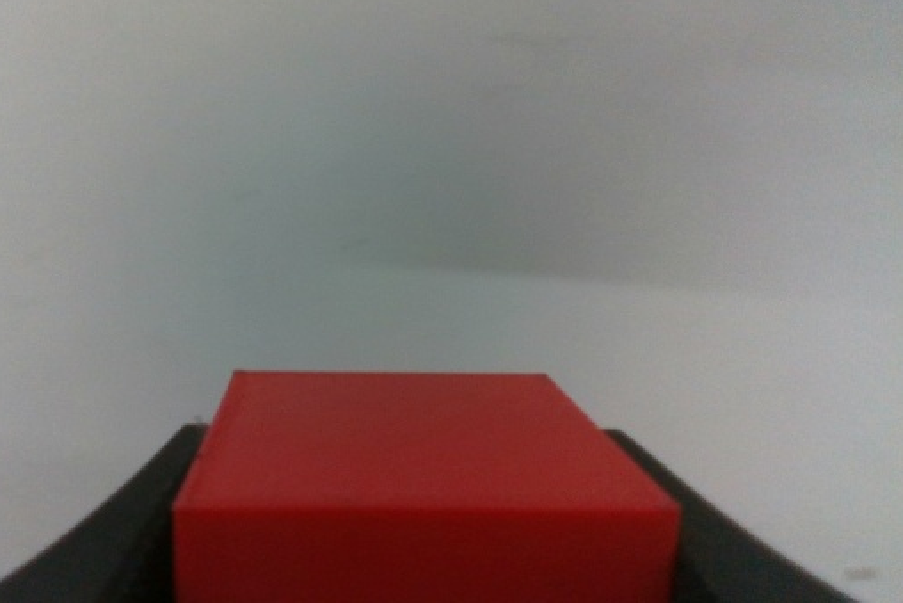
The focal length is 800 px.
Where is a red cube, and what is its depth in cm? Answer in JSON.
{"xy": [404, 488], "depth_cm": 8.9}
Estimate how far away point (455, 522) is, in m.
0.085
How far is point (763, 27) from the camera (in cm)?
20.6
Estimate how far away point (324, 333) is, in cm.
20.7
